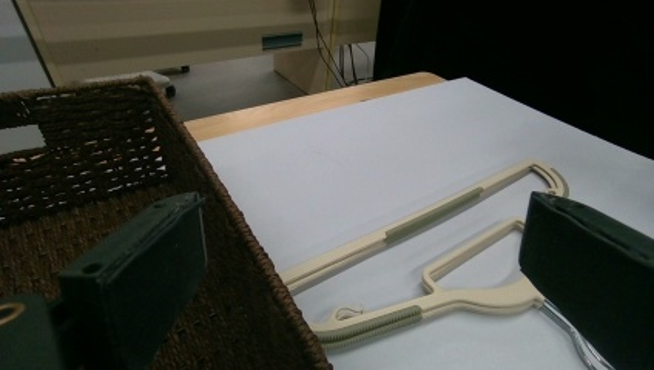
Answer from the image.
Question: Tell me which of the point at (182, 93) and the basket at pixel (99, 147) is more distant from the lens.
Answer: I'd go with the point at (182, 93).

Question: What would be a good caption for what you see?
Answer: A cream plastic hanger lies on a white tabletop beside a brown woven basket.

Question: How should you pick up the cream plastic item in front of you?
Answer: Grip one of its thin bars gently

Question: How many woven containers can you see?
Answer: Just one

